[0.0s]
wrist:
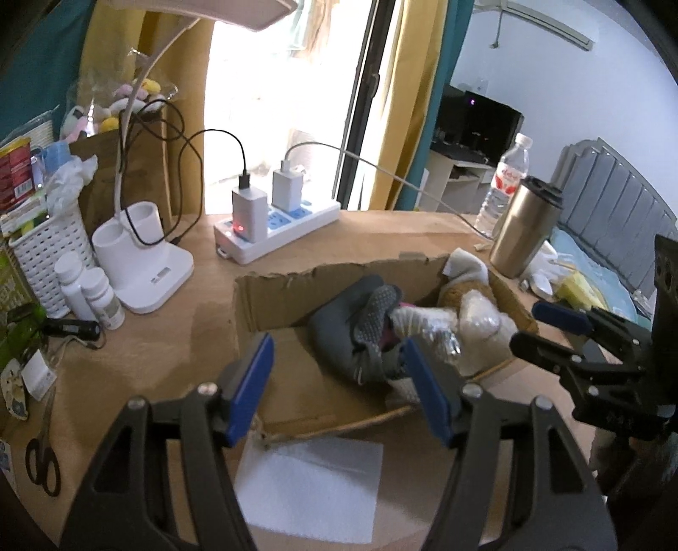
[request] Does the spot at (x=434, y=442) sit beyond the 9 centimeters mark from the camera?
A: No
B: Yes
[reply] B
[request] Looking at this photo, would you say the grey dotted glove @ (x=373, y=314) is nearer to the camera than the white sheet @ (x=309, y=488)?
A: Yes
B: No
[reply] B
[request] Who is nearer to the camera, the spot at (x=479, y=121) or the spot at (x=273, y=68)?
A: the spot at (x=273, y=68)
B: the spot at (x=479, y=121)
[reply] A
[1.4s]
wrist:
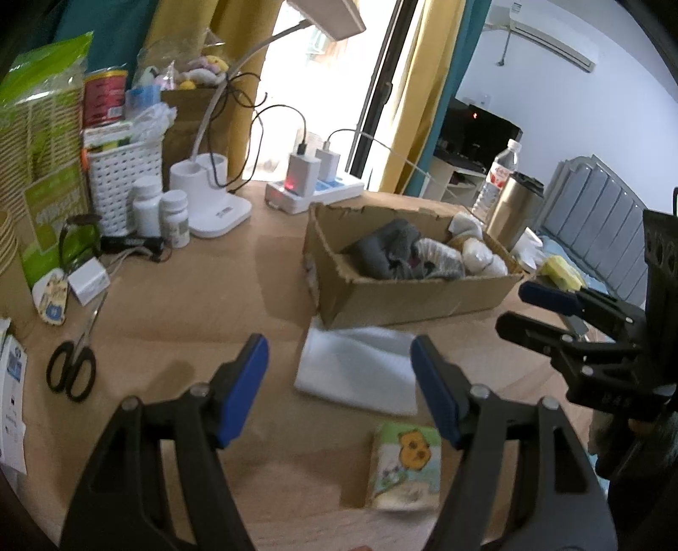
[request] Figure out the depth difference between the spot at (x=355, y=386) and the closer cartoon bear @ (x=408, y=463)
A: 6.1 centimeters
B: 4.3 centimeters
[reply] A
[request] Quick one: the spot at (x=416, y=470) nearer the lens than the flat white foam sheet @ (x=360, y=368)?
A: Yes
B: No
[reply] A
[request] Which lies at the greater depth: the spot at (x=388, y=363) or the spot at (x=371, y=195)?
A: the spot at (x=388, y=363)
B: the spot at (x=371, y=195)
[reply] B
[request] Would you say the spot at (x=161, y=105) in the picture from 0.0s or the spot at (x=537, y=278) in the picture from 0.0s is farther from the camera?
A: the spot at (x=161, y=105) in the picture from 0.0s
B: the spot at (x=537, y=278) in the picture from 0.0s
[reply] B
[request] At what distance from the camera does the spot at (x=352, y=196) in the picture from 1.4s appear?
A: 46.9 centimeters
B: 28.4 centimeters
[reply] A
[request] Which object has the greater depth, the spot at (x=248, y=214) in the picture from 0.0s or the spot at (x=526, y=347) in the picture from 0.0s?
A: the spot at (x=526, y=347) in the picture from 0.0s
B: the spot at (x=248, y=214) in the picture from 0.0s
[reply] B
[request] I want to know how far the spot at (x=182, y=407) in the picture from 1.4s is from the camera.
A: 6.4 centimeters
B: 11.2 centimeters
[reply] A
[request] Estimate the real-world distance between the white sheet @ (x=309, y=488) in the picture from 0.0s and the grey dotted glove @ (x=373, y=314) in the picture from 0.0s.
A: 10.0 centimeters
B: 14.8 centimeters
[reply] B
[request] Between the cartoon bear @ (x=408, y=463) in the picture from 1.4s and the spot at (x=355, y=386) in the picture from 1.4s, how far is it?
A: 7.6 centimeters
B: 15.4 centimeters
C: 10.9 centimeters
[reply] A
